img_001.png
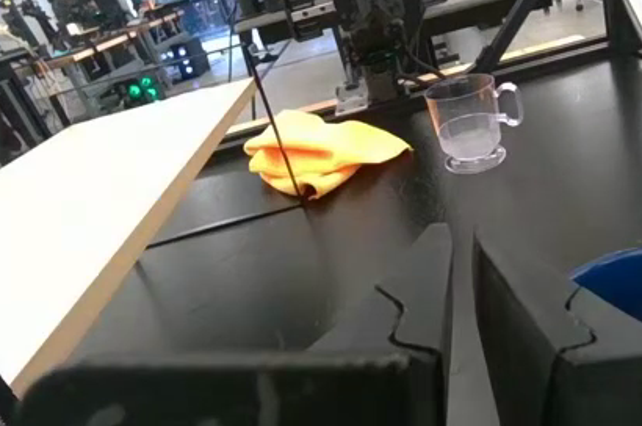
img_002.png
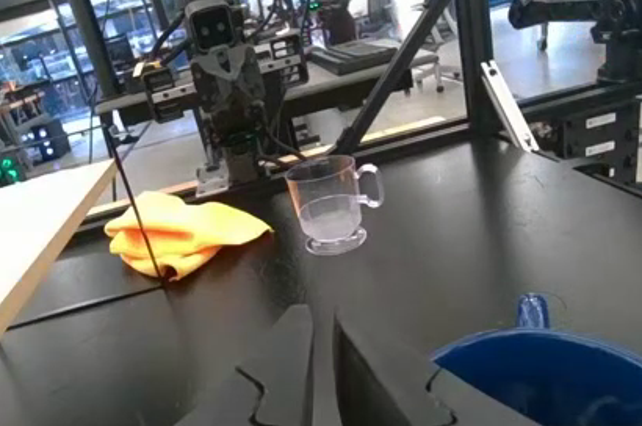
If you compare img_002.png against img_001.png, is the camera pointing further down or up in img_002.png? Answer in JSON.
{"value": "up"}
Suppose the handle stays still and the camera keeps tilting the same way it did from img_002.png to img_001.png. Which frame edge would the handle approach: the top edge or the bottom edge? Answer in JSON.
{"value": "the top edge"}
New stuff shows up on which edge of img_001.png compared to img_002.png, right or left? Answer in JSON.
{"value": "left"}
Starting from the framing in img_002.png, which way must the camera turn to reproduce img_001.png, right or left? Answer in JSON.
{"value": "left"}
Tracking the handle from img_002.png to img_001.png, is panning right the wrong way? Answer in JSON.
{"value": "no"}
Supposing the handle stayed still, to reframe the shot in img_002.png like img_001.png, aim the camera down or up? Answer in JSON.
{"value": "down"}
